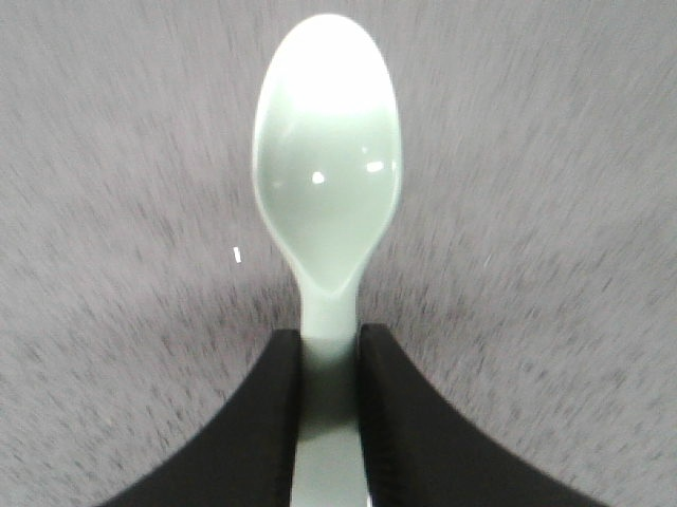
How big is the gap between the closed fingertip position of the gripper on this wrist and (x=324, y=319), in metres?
0.01

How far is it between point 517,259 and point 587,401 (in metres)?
0.09

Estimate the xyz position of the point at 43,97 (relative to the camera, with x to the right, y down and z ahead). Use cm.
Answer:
(-18.3, -8.7, 34.2)

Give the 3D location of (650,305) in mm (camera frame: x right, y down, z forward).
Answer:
(193, 44, 316)

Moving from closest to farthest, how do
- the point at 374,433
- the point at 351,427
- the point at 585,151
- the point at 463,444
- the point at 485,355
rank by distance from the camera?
the point at 463,444, the point at 374,433, the point at 351,427, the point at 485,355, the point at 585,151

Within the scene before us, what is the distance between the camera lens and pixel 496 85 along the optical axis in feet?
1.16

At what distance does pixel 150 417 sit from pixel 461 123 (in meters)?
0.26

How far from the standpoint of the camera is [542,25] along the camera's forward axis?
368 mm

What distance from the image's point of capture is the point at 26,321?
11.93 inches

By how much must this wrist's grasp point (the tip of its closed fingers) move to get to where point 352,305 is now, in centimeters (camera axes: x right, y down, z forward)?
(0.6, -1.3, 0.4)

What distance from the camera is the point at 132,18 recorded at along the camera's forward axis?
1.179ft

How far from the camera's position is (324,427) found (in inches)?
4.25

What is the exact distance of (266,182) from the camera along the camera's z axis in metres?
0.13

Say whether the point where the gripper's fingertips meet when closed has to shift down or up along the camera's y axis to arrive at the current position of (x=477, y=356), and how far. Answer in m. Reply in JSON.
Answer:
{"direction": "down", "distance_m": 0.042}

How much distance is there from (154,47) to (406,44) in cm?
17.0

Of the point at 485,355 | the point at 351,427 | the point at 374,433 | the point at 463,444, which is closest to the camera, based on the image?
the point at 463,444

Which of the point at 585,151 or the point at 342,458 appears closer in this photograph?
the point at 342,458

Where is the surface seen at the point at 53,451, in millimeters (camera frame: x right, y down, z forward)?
(-147, 118, 284)

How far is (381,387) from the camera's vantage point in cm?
9.3

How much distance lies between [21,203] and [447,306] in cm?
26.5

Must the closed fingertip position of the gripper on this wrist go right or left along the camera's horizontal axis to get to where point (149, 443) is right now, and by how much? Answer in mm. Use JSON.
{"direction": "left", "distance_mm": 96}

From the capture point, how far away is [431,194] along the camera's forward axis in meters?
0.33

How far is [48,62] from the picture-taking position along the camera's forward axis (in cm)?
34.9

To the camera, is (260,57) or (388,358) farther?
(260,57)

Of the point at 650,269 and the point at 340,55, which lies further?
the point at 650,269

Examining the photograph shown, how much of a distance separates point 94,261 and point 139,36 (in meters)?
0.16

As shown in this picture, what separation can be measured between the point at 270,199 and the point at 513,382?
22.9 centimetres
